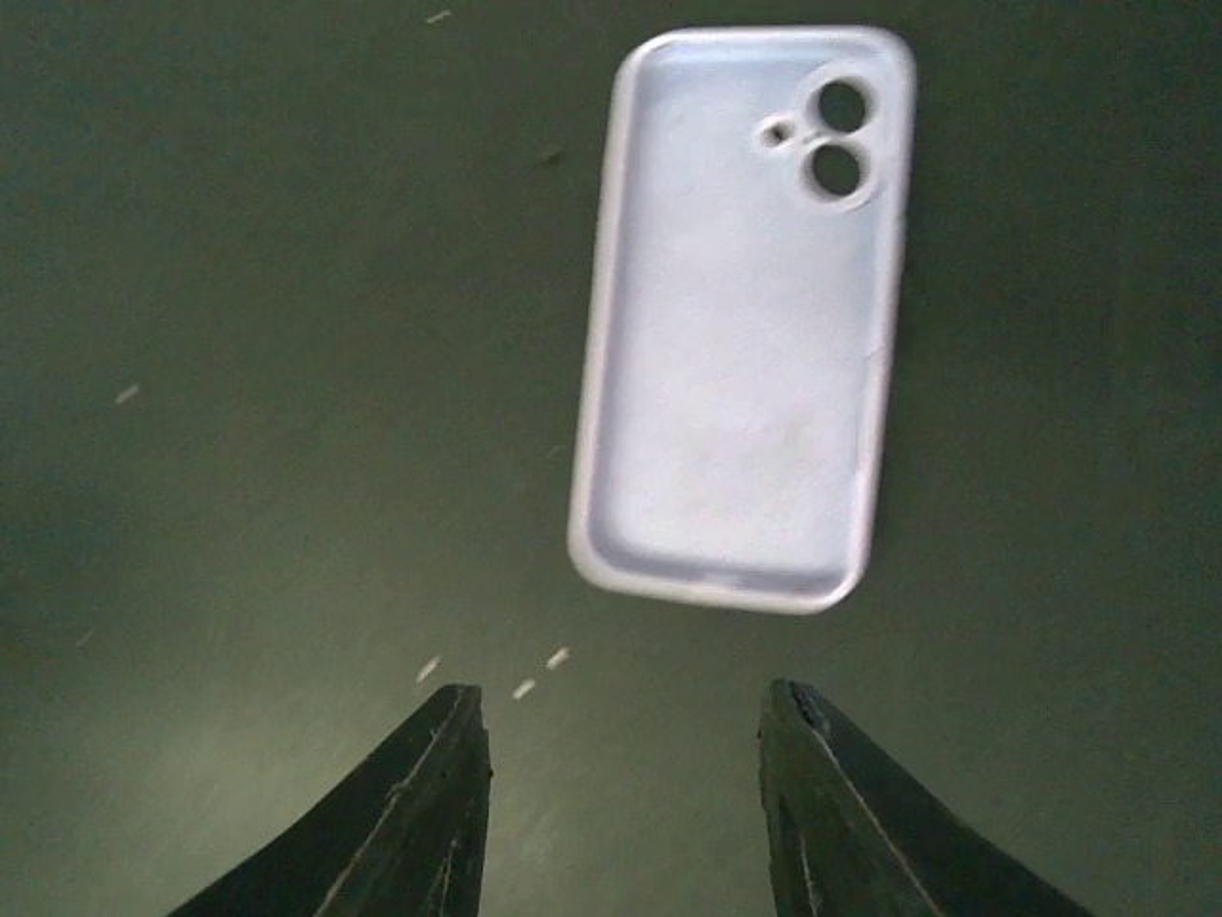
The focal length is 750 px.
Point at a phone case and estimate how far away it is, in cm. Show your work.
Location: (749, 258)
Edges: (593, 297), (893, 327)
Size in pixels = sqrt((893 - 593)^2 + (327 - 297)^2) = 301 px
Physical size: about 8.1 cm
Depth = focal length * physical size / size in pixels = 750 * 8.1 / 301 = 20.2 cm
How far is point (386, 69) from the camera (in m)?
0.229
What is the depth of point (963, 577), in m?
0.196
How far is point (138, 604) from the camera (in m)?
0.245
